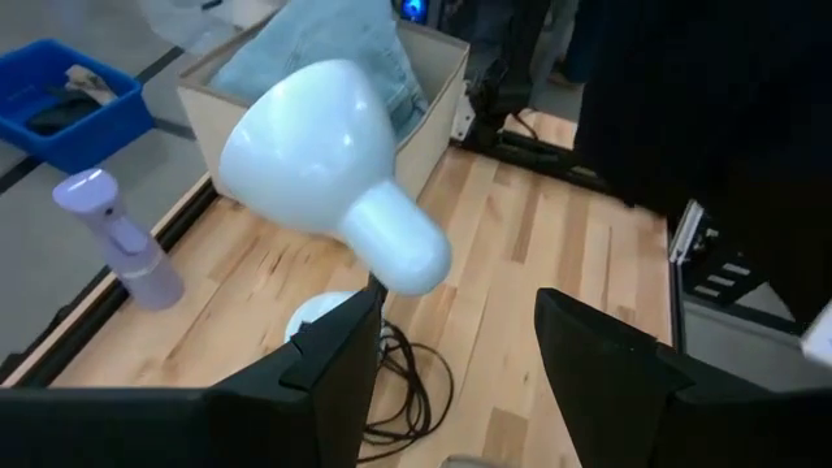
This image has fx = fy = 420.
Measure how far the white lamp is from the gripper's fingertips. Answer: around 180 millimeters
